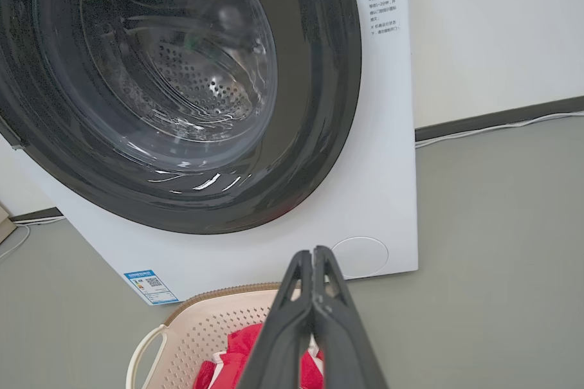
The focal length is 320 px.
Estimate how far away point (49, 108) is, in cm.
44.0
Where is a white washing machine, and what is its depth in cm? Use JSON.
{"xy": [126, 45], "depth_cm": 44.1}
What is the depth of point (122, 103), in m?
0.484
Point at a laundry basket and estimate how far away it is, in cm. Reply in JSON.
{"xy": [223, 310], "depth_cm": 55.5}
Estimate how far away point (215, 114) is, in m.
0.493
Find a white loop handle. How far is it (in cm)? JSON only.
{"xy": [157, 331], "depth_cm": 53.6}
